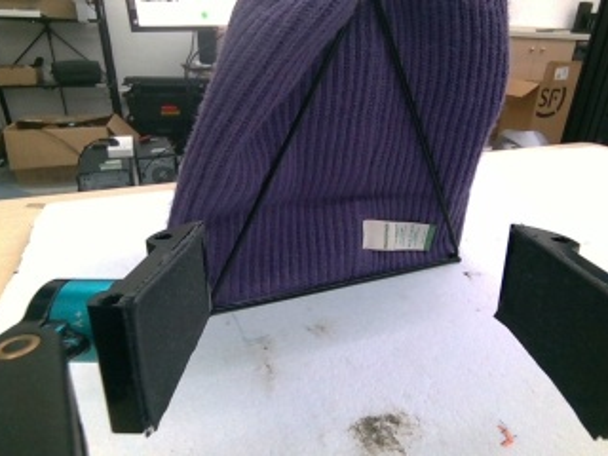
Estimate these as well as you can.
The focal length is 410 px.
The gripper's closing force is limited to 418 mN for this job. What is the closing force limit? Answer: 418 mN
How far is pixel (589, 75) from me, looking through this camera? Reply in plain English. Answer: It's about 1.27 metres away.
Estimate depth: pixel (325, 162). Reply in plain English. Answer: 0.25 metres, roughly.
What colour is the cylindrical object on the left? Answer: Teal with black
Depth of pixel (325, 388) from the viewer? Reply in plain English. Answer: 0.20 metres or so.
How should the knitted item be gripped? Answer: Pinch a fold of the fabric gently, keeping the jaws clear of the thin black frame so it doesn't snag.
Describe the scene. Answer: A ribbed purple knit item hangs on a thin black frame above a stained white tabletop, between two black gripper jaws. A teal cylindrical object lies at the left. Behind the table are cardboard boxes, shelving and other equipment.
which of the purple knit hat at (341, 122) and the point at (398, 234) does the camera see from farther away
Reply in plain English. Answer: My answer is the point at (398, 234).
